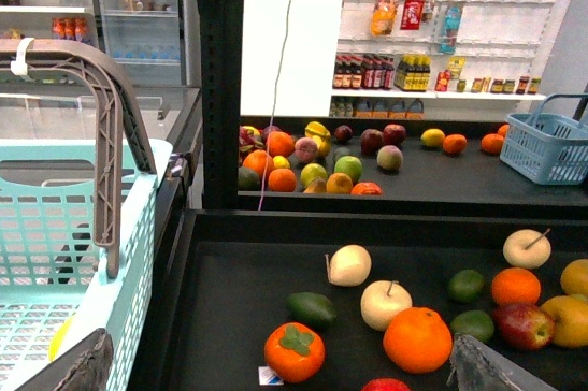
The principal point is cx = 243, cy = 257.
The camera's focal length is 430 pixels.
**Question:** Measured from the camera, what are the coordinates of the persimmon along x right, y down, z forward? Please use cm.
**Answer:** (7.2, 13.5, 59.5)

